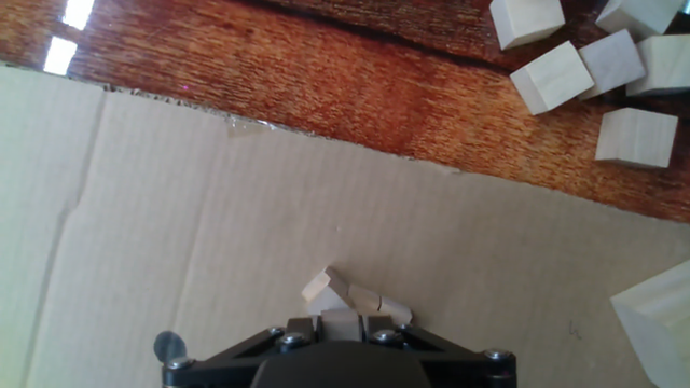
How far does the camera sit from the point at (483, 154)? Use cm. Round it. About 32 cm.
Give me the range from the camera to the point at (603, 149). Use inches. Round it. That's 12 in.
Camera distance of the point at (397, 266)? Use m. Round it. The camera is 0.31 m from the point at (397, 266).
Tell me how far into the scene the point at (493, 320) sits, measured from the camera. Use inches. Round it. It's 12 in away.
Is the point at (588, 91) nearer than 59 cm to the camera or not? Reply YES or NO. YES.
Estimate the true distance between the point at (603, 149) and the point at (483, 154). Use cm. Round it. Looks like 7 cm.
